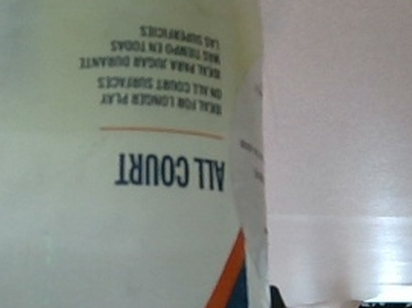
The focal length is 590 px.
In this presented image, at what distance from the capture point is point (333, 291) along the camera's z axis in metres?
0.964

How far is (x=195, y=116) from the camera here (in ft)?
0.403

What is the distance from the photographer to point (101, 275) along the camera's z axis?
11.1cm

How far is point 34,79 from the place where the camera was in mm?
121

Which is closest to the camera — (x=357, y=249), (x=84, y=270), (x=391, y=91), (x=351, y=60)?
(x=84, y=270)

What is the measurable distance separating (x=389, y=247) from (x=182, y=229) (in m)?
0.557

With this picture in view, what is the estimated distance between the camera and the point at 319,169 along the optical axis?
0.385 metres

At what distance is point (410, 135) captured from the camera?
332 mm

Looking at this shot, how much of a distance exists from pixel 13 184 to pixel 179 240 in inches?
1.40

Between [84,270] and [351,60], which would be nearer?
[84,270]

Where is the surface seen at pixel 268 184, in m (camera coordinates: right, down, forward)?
(0.042, 0.020, 0.416)

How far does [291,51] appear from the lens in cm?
24.1

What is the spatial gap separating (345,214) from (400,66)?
0.260 metres

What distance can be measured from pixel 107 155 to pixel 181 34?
3.1 cm

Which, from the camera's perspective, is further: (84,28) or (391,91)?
(391,91)

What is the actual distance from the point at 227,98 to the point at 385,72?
152 mm

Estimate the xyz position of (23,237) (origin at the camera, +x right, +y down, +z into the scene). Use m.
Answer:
(-0.036, 0.016, 0.114)

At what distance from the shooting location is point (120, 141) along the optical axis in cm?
11.7

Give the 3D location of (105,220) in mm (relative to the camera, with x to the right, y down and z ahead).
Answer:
(-19, 13, 113)

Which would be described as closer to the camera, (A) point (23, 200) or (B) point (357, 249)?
(A) point (23, 200)

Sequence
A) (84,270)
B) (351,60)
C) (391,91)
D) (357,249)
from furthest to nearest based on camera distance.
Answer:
(357,249), (391,91), (351,60), (84,270)

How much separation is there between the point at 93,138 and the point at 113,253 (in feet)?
0.075

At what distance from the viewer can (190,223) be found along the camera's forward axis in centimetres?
11.7
